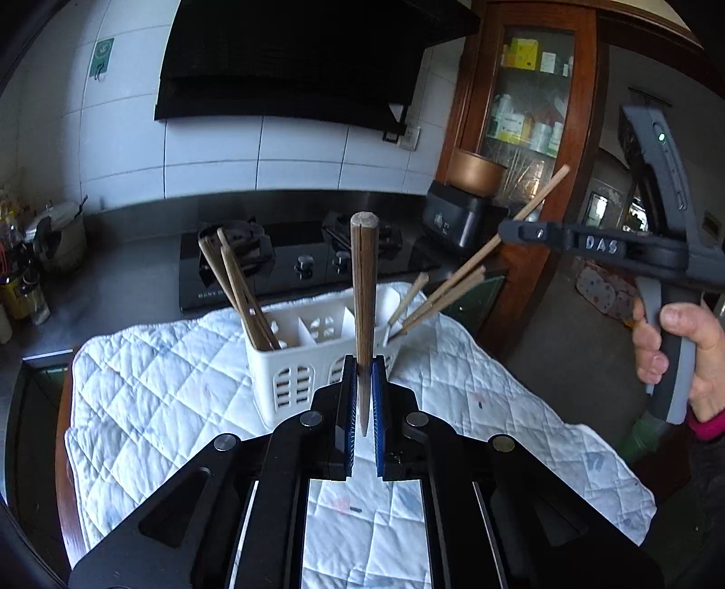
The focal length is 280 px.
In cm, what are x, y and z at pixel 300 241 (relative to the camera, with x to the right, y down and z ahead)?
(-20.3, -16.3, 84.7)

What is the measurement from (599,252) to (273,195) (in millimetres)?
966

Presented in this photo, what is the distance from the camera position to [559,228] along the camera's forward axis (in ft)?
0.46

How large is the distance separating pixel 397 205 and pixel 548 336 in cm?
198.5

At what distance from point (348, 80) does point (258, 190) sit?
1.603 ft

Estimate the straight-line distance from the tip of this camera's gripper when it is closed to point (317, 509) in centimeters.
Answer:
22.7

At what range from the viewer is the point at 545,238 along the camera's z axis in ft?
0.55

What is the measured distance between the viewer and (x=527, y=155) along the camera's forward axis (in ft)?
3.04

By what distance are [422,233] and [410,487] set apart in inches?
39.62

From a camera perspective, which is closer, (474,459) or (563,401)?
(474,459)

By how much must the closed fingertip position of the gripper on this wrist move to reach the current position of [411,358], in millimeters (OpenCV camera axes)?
(79, 76, 333)

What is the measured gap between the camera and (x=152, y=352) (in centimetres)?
34.6

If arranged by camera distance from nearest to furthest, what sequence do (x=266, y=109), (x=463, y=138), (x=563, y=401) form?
(x=266, y=109), (x=463, y=138), (x=563, y=401)

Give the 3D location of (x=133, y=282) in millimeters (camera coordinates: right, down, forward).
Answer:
(-565, -28, 507)

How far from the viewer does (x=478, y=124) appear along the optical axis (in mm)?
1033

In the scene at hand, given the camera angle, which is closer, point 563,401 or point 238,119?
point 238,119

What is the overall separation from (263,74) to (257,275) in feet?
1.96

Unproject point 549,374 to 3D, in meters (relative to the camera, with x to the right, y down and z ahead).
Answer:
(1.414, 0.625, 1.739)

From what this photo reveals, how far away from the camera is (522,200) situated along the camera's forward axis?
100.8 cm

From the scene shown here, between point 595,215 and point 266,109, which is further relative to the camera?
point 595,215

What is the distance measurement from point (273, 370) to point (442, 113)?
1.32 meters

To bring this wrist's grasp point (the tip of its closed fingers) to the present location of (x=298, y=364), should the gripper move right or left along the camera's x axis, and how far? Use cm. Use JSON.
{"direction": "left", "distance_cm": 6.4}

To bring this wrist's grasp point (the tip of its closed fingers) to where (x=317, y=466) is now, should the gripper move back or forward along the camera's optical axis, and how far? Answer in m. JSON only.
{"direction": "back", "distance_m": 0.066}

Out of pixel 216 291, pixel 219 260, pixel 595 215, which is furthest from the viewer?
pixel 595 215

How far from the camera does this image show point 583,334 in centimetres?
231.3

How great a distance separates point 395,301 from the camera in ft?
1.20

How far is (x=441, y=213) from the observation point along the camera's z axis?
97.2cm
